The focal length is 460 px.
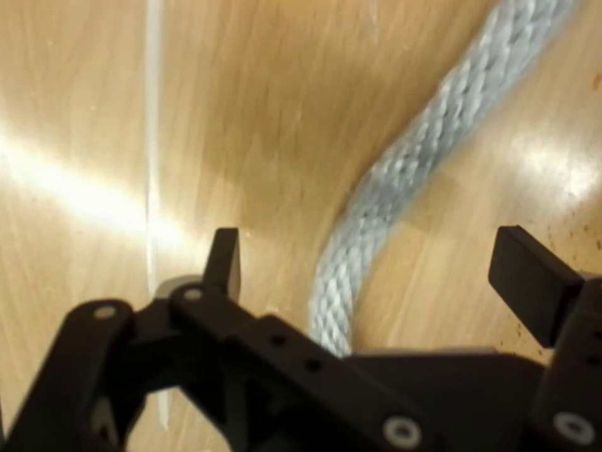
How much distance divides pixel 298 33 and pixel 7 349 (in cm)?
17.4

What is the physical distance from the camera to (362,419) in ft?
0.226

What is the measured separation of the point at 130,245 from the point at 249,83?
7.5 centimetres

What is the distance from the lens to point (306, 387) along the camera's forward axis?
0.252ft

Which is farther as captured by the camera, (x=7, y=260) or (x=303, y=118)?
(x=7, y=260)

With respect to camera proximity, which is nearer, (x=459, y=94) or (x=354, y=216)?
(x=459, y=94)

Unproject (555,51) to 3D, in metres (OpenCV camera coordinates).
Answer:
(0.077, -0.053, 0.142)

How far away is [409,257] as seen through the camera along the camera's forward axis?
172mm

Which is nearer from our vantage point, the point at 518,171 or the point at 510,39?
the point at 510,39

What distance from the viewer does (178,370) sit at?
0.380 ft

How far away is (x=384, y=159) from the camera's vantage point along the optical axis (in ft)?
0.506

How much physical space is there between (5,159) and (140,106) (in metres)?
0.053

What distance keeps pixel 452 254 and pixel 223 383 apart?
105mm

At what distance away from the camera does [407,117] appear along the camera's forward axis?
14.9cm

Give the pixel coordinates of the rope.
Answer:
(342, 270)

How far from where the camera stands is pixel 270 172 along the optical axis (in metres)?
0.156

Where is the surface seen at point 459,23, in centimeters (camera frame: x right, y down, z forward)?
(4.7, -6.0, 13.7)

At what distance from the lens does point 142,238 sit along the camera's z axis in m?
0.168
